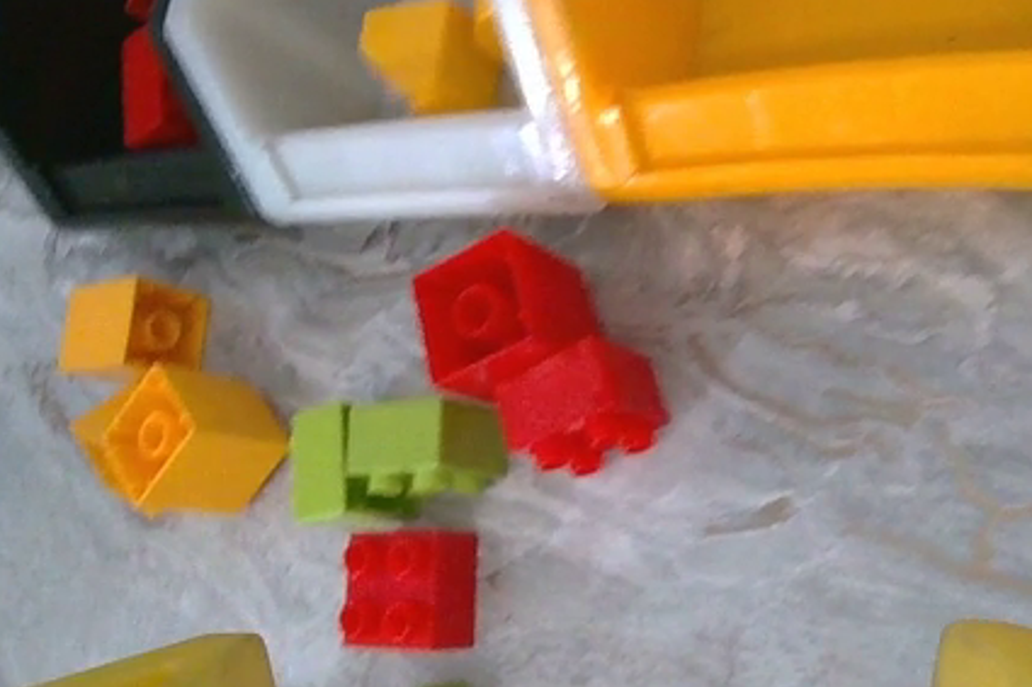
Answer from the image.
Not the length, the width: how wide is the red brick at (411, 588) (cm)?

3.6

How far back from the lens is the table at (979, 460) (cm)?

20.9

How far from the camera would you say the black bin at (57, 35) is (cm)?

35.2

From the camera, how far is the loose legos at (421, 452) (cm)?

24.7

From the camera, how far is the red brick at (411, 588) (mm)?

254

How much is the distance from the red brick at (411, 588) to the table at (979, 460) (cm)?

14.7

